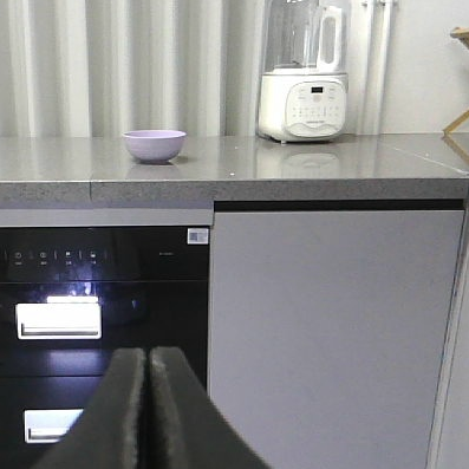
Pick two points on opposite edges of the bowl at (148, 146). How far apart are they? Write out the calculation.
True span ≈ 11.9 cm
Edges: (125, 146), (182, 146)
Span in pixels = 182 − 125 = 57 px
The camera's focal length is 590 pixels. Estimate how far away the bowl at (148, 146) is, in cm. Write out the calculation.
Depth = focal length × true span / span in pixels = 590 × 11.9 / 57 = 123.2 cm
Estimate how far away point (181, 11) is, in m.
1.533
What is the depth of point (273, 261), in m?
1.103
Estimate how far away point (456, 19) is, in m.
1.547
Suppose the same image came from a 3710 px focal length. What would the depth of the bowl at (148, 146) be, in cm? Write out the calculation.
Depth = focal length × true span / span in pixels = 3710 × 11.9 / 57 = 774.5 cm
